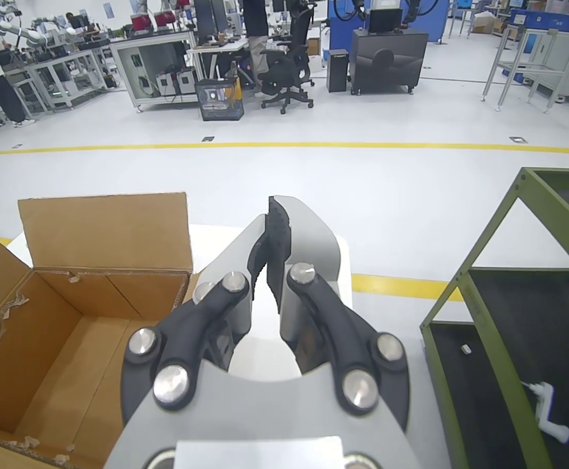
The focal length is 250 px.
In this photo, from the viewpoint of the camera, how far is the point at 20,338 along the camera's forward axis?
1.246 ft

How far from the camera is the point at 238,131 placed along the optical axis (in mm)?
2553

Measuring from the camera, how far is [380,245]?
138.8 cm

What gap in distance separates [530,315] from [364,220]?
0.955m

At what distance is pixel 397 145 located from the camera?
216.2cm

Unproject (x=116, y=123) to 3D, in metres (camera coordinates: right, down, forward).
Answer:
(-2.213, -1.440, 3.002)

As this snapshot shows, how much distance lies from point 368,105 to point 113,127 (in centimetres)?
316.6

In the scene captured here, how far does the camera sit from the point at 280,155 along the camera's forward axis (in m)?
2.144

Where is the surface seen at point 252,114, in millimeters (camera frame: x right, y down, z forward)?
(-399, -1413, 2858)

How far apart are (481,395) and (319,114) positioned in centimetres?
271.6

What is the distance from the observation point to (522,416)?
1.594 feet

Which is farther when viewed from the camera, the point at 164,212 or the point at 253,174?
the point at 253,174

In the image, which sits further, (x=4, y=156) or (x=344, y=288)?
(x=4, y=156)

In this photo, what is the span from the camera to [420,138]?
224.4 cm

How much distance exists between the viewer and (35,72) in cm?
336.5

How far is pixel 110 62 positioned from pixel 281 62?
14.279ft

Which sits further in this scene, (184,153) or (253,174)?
(184,153)

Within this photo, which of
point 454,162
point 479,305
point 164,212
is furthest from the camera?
point 454,162

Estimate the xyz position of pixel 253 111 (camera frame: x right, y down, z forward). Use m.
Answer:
(-0.396, -1.493, 2.927)

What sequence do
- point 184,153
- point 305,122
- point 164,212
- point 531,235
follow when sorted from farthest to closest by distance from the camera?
point 305,122 > point 184,153 > point 531,235 > point 164,212

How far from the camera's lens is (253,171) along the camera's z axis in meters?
1.989

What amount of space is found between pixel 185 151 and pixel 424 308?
89.19 inches

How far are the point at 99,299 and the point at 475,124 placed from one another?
3.214m
